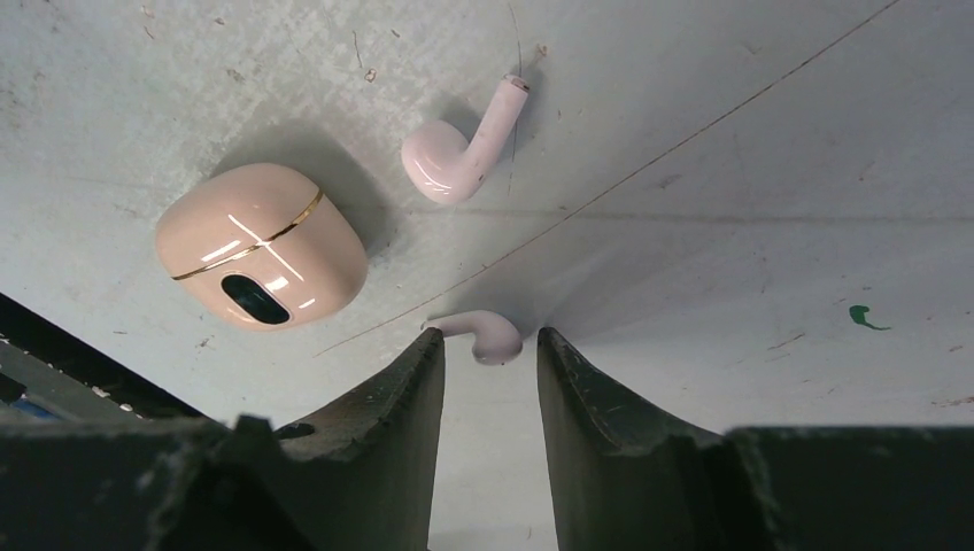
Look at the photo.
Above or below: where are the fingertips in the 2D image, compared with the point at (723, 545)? above
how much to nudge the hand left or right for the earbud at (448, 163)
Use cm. 0.8 cm to the left
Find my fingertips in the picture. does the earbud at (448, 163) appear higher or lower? higher
